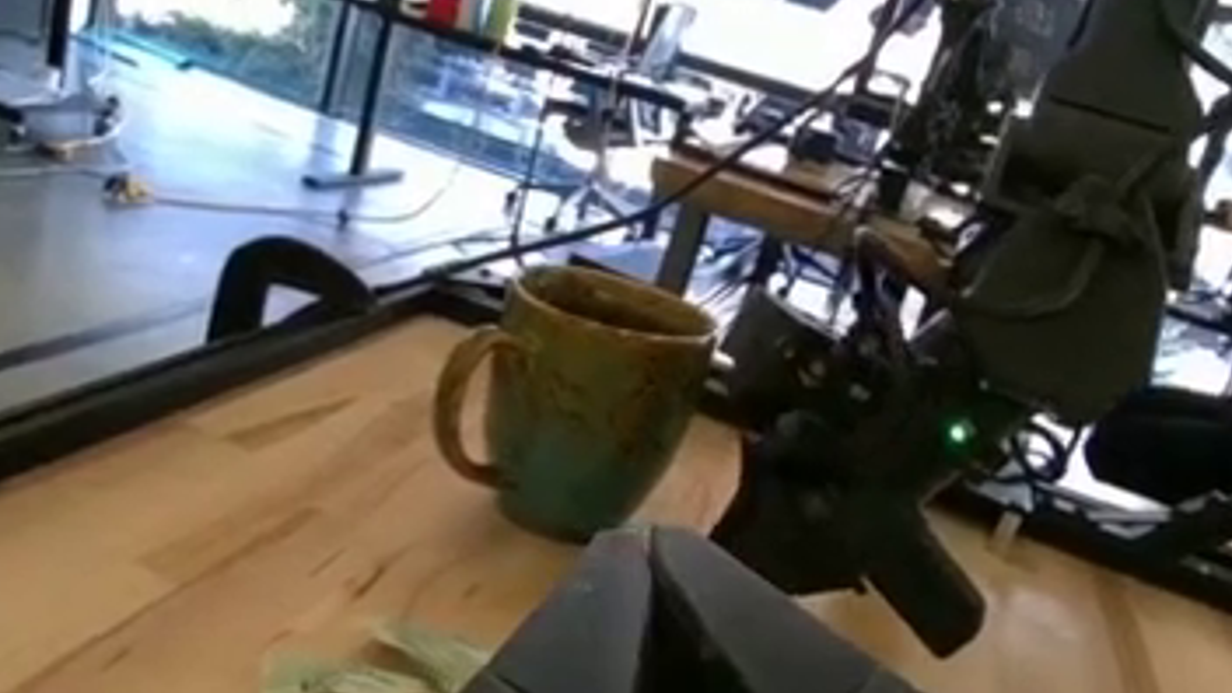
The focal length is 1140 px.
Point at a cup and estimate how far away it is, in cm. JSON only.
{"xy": [596, 348], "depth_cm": 49.8}
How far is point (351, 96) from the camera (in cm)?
470.9
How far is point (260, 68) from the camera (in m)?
4.780
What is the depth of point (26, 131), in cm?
424.5
